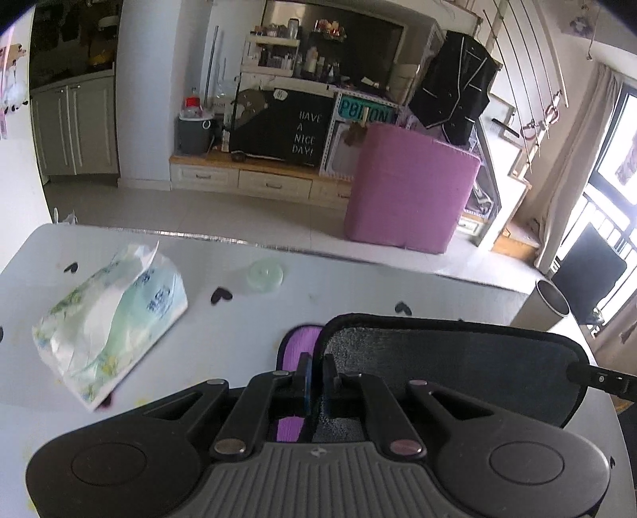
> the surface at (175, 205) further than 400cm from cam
No.
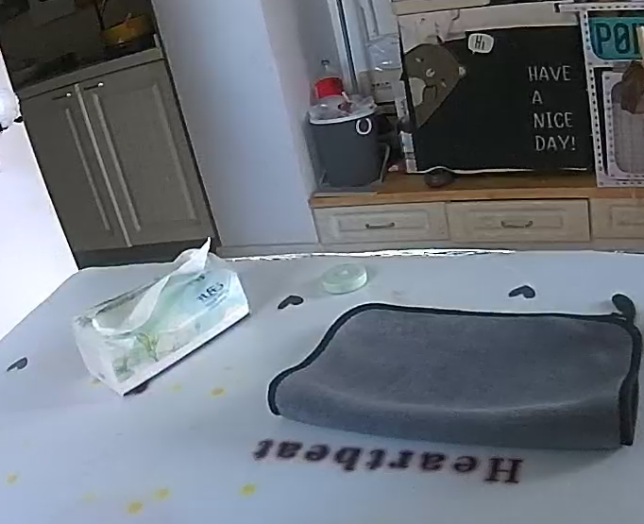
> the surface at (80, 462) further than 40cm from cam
Yes.
